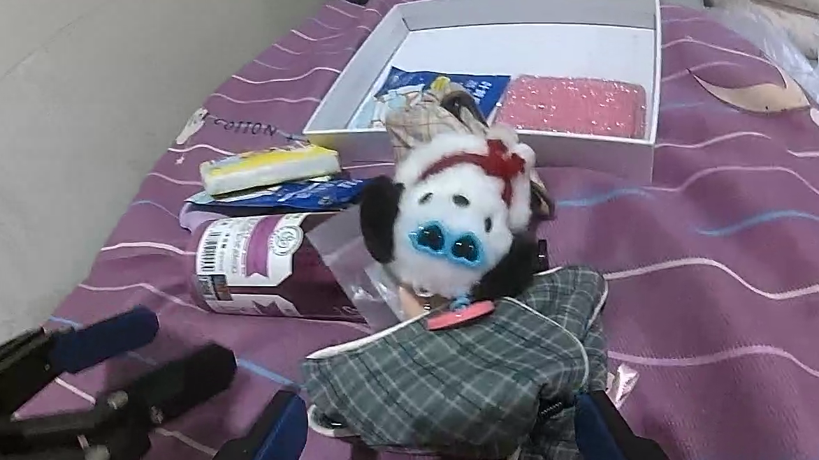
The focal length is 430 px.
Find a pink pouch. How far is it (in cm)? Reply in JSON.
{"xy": [548, 105], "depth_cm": 26.9}
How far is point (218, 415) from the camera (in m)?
0.176
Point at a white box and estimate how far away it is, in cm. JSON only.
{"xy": [505, 32], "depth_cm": 35.4}
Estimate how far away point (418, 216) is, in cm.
15.4
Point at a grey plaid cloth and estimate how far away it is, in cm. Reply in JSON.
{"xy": [490, 388], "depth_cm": 11.7}
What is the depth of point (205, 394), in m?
0.127
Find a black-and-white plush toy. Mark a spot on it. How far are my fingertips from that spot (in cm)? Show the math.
Where the fingertips would meet: pixel (443, 400), depth ≈ 12.9 cm
Black-and-white plush toy: pixel (447, 225), depth ≈ 15.2 cm
Ahead = object depth - fingertip depth = 15.2 - 12.9 = 2.3 cm
Right of the fingertips ≈ 0.2 cm
Down from the fingertips ≈ -5.7 cm
Total distance = sqrt(ahead^2 + right^2 + down^2) = sqrt(2.3^2 + 0.2^2 + (-5.7)^2) = 6.1 cm
